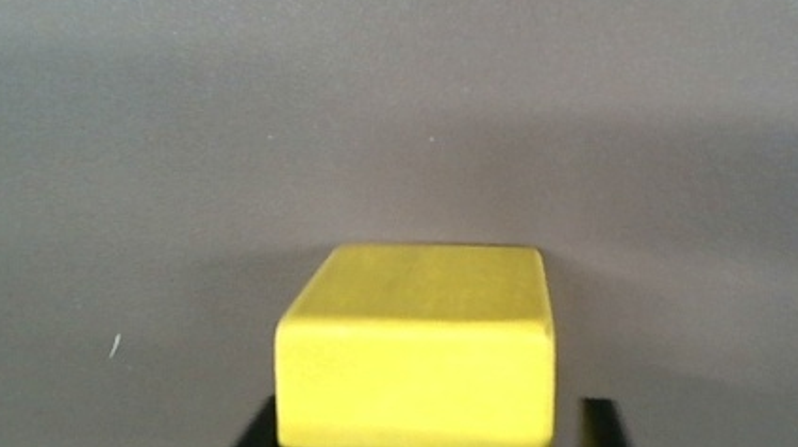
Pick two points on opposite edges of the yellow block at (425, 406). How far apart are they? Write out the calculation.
Real size ≈ 4.9 cm
Opposite edges: (278, 406), (553, 406)
Apparent size = 553 − 278 = 275 px
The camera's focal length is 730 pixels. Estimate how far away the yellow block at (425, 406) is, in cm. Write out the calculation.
Distance from the camera = focal length × real size / apparent size = 730 × 4.9 / 275 = 13.0 cm
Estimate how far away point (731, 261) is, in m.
0.177
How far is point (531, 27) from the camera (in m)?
0.167
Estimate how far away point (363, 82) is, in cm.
16.9
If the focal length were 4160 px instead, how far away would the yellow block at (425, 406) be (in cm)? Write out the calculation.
Distance from the camera = focal length × real size / apparent size = 4160 × 4.9 / 275 = 74.1 cm
